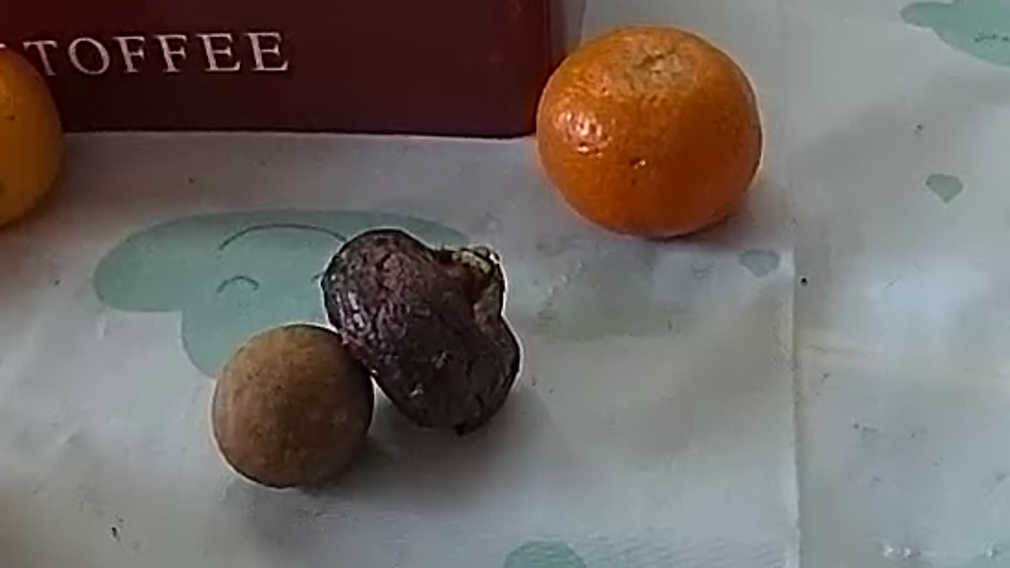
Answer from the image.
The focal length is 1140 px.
**width check, the dark wrinkled fruit located at (421, 314) vs 6 cm: is it wider
a. Yes b. No**
b.

**Distance of the dark wrinkled fruit located at (421, 314) from the lens?
a. 16 cm b. 8 cm**
a.

